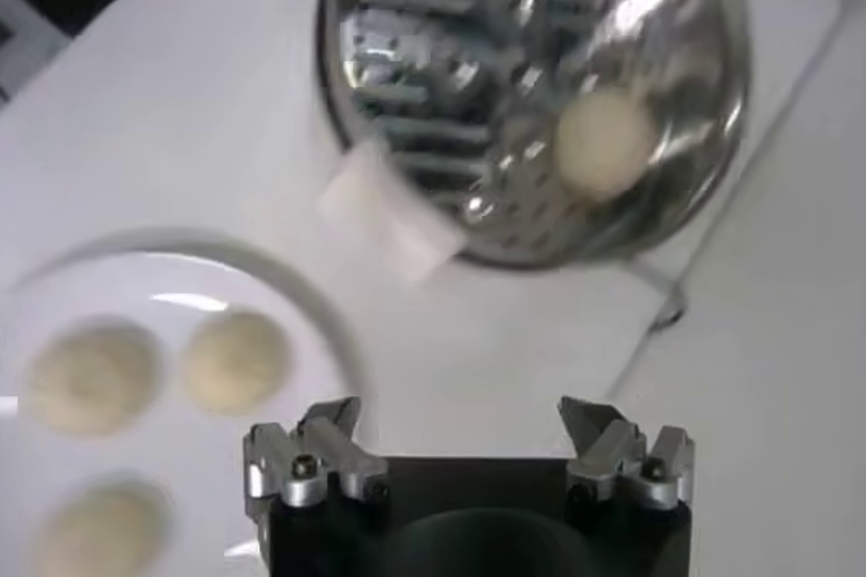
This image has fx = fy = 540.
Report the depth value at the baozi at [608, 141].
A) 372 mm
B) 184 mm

A)

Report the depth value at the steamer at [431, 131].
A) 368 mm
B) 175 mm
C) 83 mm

A)

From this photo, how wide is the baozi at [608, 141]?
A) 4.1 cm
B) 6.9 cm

B)

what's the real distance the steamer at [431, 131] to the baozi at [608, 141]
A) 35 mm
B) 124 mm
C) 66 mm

B)

